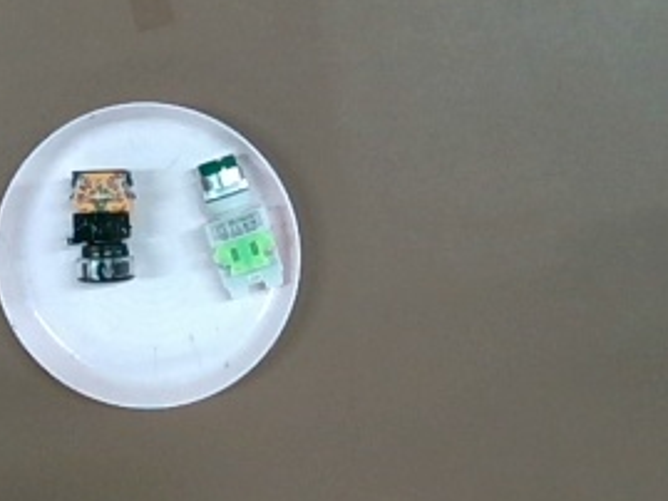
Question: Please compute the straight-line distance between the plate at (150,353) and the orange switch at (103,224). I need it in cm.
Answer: 9 cm

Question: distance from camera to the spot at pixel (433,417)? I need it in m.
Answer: 0.61 m

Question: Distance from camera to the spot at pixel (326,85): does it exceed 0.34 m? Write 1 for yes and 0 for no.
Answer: 1

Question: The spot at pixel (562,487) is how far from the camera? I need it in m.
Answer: 0.62 m

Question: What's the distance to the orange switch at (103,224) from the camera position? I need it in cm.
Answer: 56 cm

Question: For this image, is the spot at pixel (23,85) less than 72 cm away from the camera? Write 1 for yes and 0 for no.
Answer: 1

